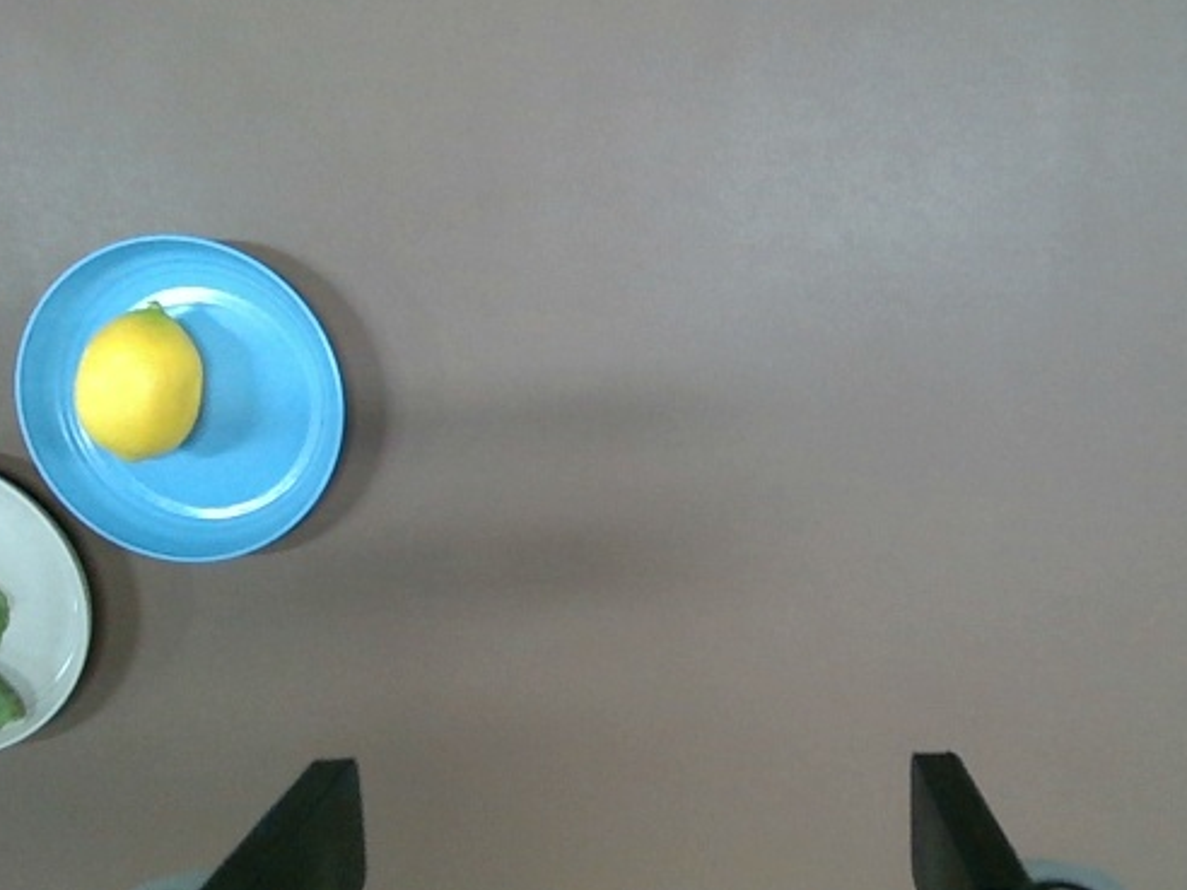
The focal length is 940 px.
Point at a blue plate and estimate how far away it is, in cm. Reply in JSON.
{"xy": [252, 471], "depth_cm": 57.7}
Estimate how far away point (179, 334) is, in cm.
53.9
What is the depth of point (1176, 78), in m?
0.541
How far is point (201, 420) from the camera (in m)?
0.574
